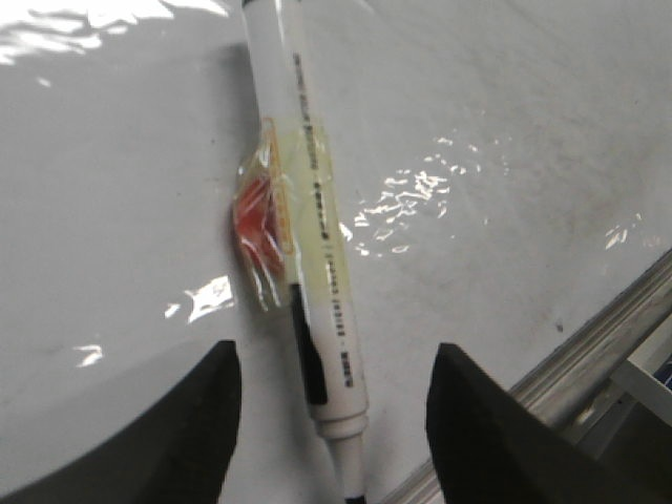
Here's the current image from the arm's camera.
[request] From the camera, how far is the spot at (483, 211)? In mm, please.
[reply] ~189 mm
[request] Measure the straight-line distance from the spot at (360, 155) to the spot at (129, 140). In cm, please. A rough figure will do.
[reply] ~7 cm
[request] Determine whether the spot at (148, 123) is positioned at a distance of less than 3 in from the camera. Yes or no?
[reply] no
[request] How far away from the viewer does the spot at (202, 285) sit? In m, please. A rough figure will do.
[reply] ~0.14 m
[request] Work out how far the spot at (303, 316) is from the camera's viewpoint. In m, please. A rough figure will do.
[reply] ~0.12 m
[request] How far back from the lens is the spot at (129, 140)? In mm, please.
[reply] ~132 mm
